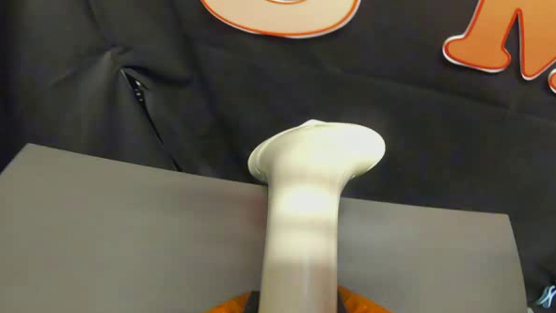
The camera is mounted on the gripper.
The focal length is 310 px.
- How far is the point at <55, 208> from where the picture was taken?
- Approximately 22.5cm
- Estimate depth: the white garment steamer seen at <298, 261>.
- Approximately 11.8cm
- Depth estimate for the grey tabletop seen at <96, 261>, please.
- Approximately 18.7cm
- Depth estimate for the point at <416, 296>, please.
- Approximately 16.6cm
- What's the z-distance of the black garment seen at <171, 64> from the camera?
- Approximately 61.0cm
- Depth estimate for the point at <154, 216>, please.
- Approximately 22.1cm
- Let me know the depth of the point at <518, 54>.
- Approximately 35.0cm
